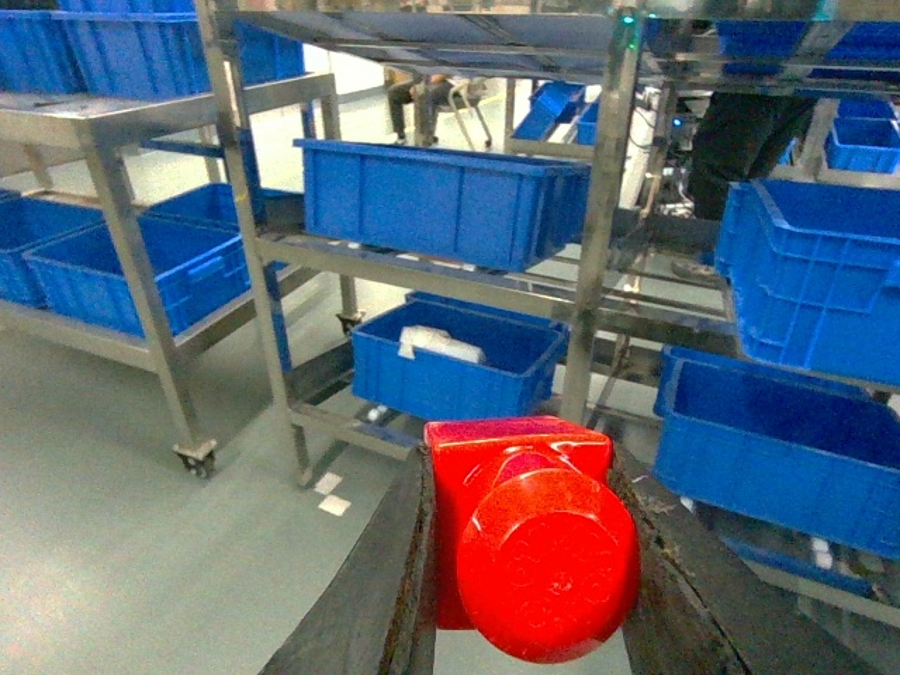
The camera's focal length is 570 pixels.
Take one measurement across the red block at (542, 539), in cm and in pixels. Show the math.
Actual size ≈ 2.8 cm
Opposite edges: (438, 546), (636, 533)
Apparent size = √((636 − 438)² + (546 − 533)²) = 198 px
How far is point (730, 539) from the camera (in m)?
1.019
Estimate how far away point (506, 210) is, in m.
0.920
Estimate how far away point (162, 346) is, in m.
1.262
